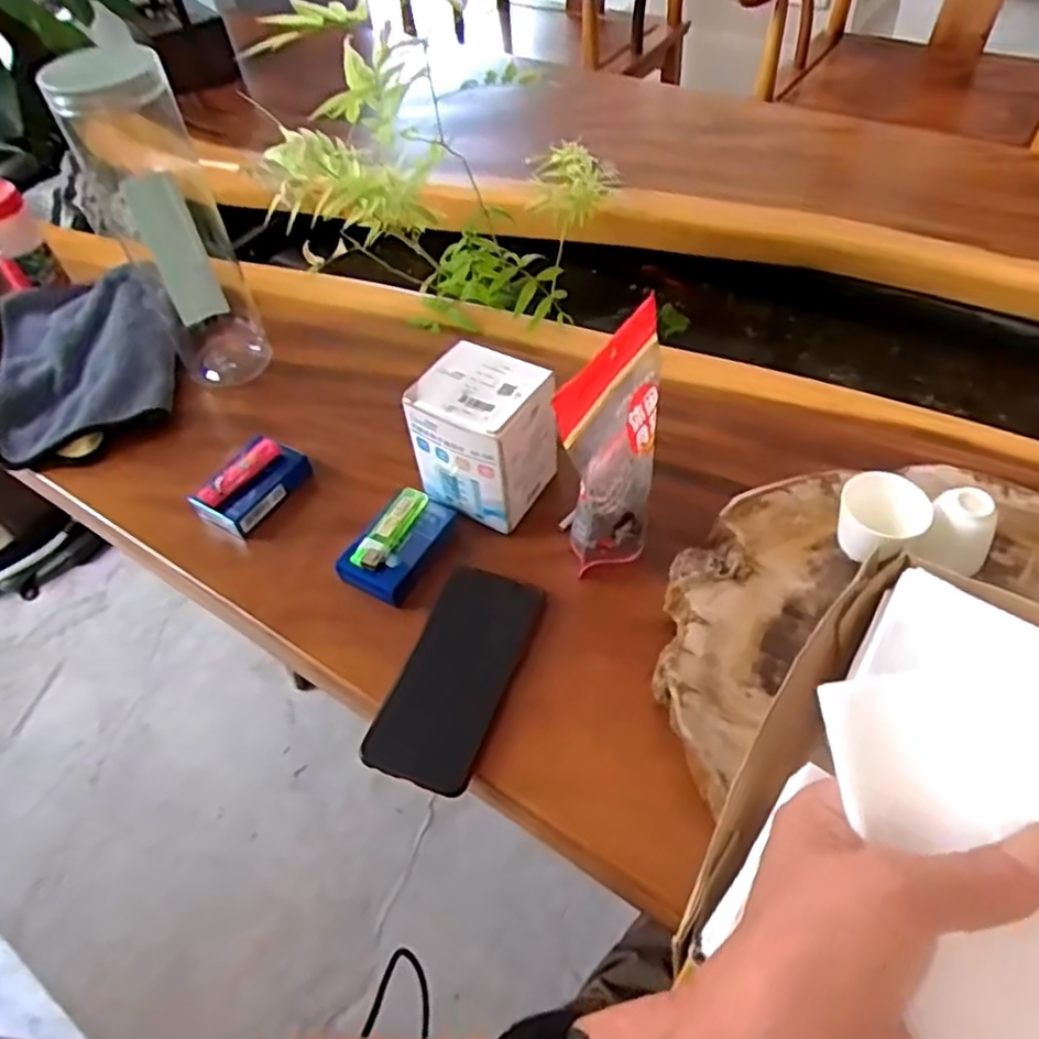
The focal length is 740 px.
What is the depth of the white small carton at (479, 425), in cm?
59.7
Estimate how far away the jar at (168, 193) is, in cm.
68.7
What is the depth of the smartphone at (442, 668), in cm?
51.9
